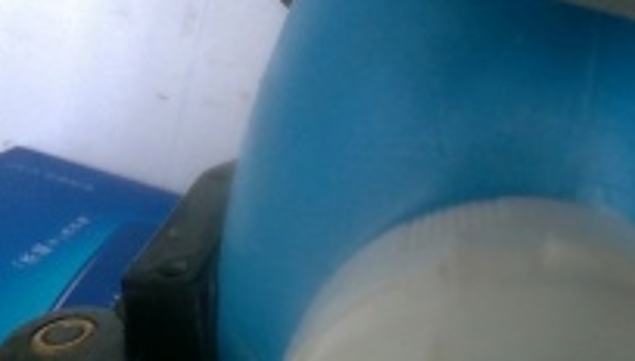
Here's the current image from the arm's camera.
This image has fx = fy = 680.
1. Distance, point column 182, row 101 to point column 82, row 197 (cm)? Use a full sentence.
Measured point to point, point column 182, row 101 and point column 82, row 197 are 7.1 centimeters apart.
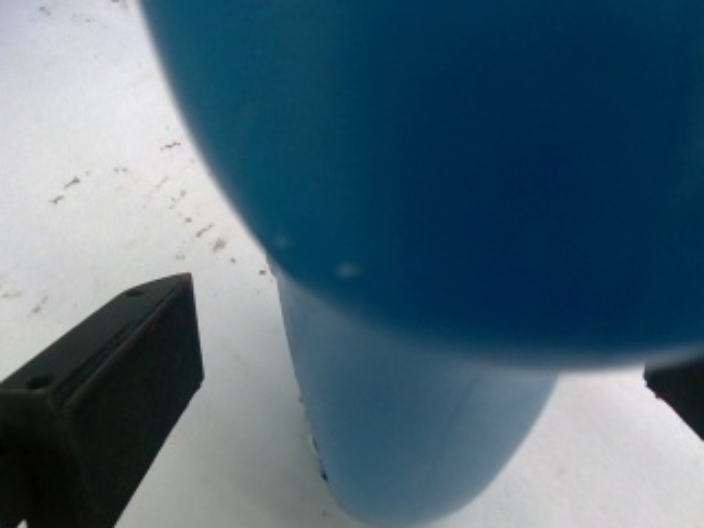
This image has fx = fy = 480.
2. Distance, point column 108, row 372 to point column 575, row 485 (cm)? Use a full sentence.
Measured point to point, point column 108, row 372 and point column 575, row 485 are 14.1 centimeters apart.
